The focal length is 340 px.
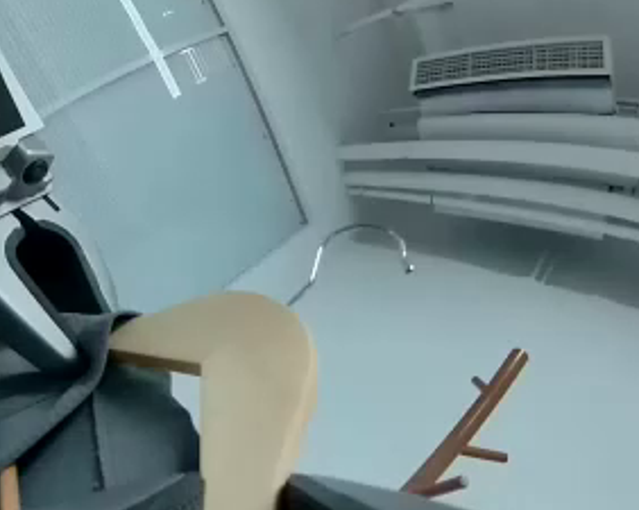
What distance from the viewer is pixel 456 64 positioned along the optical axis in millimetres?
971

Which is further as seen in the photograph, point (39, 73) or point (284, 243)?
point (284, 243)

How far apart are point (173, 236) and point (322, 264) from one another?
593mm

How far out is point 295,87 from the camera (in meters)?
1.184

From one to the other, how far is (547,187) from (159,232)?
1141mm

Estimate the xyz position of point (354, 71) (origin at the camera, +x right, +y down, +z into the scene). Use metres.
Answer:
(0.150, -0.702, 1.287)

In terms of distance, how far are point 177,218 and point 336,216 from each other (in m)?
0.624

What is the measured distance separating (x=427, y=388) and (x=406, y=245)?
62.2cm

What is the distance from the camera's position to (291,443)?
0.097m

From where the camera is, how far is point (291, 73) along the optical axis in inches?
45.79

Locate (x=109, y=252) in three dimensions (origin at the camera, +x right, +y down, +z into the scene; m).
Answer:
(-0.663, -0.024, 0.966)

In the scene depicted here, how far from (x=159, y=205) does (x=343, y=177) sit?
2.319 ft

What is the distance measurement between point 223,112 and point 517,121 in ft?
2.862

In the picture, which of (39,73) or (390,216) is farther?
(390,216)

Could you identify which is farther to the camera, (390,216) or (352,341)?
(390,216)

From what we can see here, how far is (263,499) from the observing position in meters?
0.084

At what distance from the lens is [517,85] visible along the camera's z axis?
0.889 metres

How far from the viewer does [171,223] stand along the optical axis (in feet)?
3.493

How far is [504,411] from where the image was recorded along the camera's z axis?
0.660 m

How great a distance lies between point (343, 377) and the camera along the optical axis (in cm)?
86.5

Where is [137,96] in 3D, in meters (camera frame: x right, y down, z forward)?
(-0.530, -0.505, 0.923)
